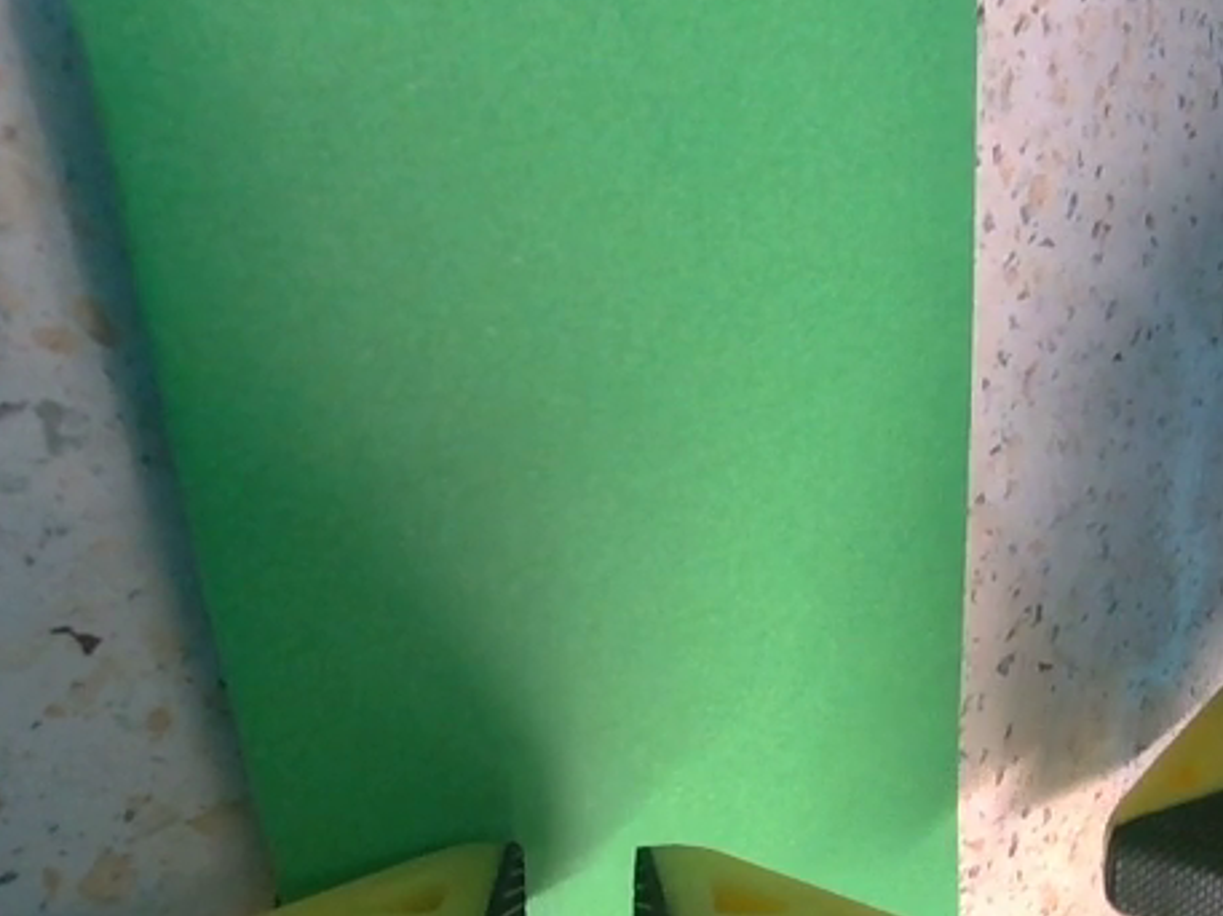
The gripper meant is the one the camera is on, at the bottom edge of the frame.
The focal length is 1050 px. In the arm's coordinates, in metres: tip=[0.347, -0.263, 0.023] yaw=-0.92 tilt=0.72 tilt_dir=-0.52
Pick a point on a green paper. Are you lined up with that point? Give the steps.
Green paper: at (541, 384)
Going straight down, the gripper lands at: (506, 844)
Offset right in the image ~ 0.003 m
Offset up in the image ~ 0.044 m
Image right, in the arm's axes = (cos(yaw), sin(yaw)) = (cos(-0.92), sin(-0.92)) = (0.606, -0.796)
Image up, in the arm's axes = (-sin(yaw), cos(yaw)) = (0.796, 0.606)
Move = offset right * image right + offset up * image up = 0.003 * (0.606, -0.796) + 0.044 * (0.796, 0.606) = (0.037, 0.024) m
New position = tip + move = (0.347, -0.263) + (0.037, 0.024) = (0.384, -0.239) m
Length of the move = sqrt(0.037**2 + 0.024**2) = 0.044 m
Lined up (within 0.02 m)? 0.044 >= 0.02, so no
